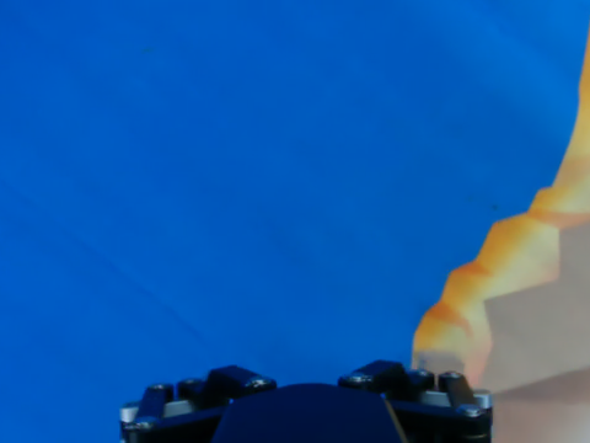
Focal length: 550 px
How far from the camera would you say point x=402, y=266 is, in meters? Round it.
0.28 meters.
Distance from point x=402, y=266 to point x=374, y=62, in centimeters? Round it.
10 centimeters.
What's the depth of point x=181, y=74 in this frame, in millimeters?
274 millimeters.
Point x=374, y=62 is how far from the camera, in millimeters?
271 millimeters.
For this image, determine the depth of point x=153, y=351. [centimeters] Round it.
29 centimeters.
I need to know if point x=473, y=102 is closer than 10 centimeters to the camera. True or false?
False.
